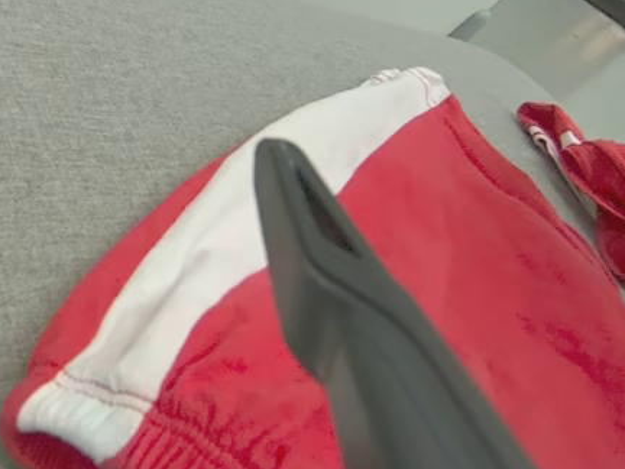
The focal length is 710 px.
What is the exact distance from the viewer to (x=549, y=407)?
30.7 cm

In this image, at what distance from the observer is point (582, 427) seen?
31.5 centimetres

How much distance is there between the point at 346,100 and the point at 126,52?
10.8 centimetres

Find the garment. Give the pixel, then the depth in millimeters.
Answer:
(469, 278), 319 millimeters

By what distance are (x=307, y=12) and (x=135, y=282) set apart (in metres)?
0.298

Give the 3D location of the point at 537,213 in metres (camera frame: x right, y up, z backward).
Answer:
(0.105, 0.013, -0.391)

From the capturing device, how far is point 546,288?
0.346 meters

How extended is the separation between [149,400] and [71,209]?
2.96 inches

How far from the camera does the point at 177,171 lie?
9.53 inches

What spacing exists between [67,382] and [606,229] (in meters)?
0.400

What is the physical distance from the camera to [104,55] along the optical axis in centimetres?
25.6

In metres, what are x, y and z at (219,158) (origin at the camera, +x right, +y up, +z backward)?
(-0.031, 0.026, -0.246)

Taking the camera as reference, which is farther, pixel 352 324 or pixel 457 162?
pixel 457 162

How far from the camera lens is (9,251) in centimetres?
17.7

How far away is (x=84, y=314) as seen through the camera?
0.164 metres

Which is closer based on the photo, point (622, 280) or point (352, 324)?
point (352, 324)

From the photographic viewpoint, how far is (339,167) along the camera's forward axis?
30.6 cm

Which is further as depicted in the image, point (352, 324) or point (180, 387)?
point (180, 387)
